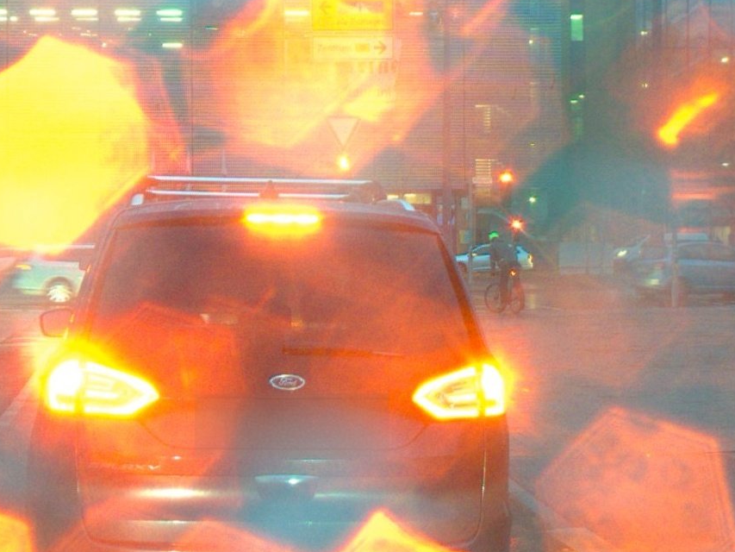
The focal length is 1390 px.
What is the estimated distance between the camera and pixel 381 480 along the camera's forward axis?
15.5ft

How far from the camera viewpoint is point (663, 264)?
38.8 m

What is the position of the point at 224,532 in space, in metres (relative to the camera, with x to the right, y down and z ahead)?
(-0.48, 0.81, 4.62)

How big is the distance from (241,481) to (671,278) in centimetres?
3521

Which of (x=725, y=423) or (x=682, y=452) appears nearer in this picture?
(x=682, y=452)

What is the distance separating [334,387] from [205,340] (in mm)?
463

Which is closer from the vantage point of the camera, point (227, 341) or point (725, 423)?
point (227, 341)

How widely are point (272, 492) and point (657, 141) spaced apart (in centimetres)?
4255

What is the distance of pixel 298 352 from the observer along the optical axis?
472 centimetres

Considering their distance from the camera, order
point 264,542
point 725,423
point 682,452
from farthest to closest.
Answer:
point 725,423 → point 682,452 → point 264,542

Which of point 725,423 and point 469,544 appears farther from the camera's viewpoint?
point 725,423

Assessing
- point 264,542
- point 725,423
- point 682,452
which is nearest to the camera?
point 264,542

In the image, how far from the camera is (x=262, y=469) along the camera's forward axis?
4645 millimetres

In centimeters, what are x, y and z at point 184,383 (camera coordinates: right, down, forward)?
(-63, 35, 473)

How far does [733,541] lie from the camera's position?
7.92 metres

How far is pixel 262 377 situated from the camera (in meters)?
4.69

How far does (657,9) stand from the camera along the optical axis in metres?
45.8

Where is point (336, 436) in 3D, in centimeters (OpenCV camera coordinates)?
(-10, 51, 468)

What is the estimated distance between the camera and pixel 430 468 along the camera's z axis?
471 centimetres

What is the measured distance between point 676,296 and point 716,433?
934 inches

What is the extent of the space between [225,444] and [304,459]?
10.7 inches

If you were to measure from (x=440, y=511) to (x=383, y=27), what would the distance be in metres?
23.1

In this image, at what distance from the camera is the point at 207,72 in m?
26.9
